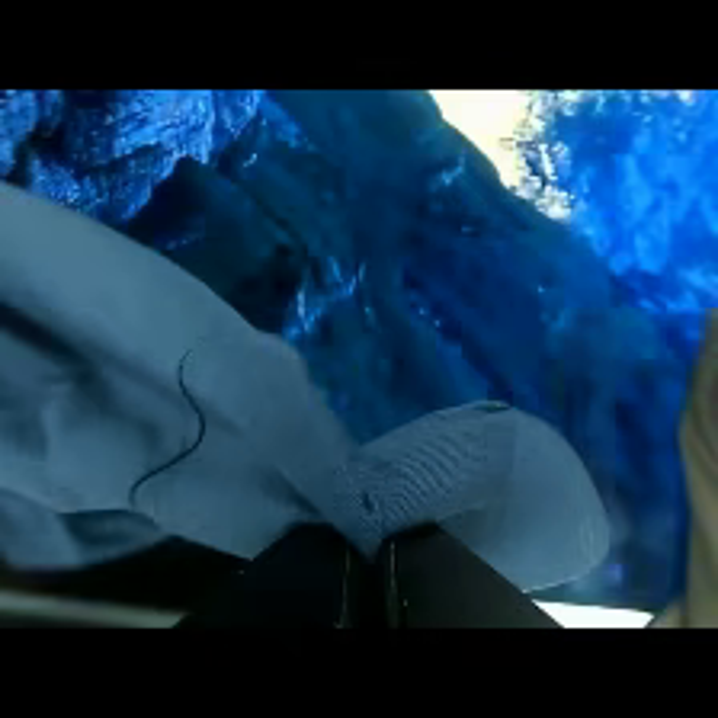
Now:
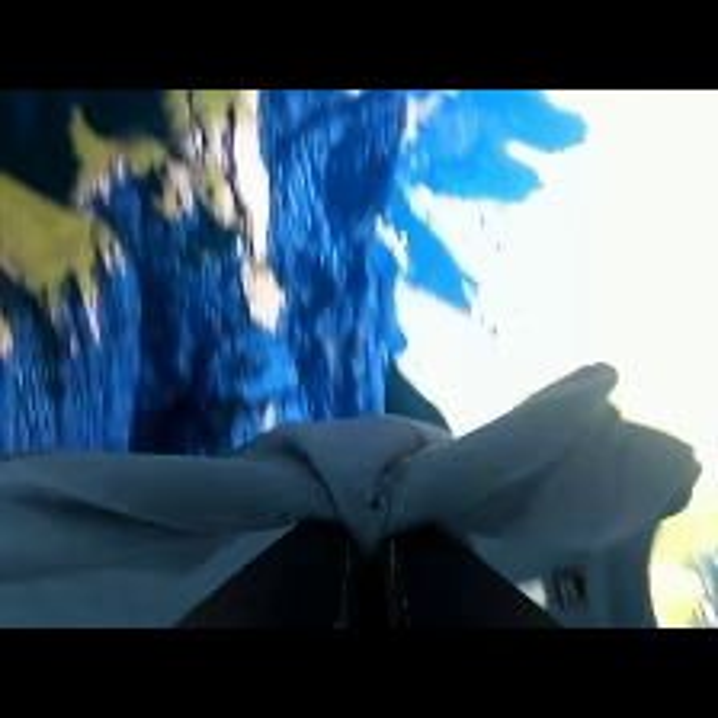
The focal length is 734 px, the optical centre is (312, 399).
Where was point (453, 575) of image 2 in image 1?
on the gripper
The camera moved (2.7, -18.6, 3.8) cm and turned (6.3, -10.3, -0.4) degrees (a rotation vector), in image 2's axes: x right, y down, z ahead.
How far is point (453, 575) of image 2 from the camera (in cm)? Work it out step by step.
In image 1: it moves with the camera, so can't triangulate
Estimated depth ~ 11.8 cm
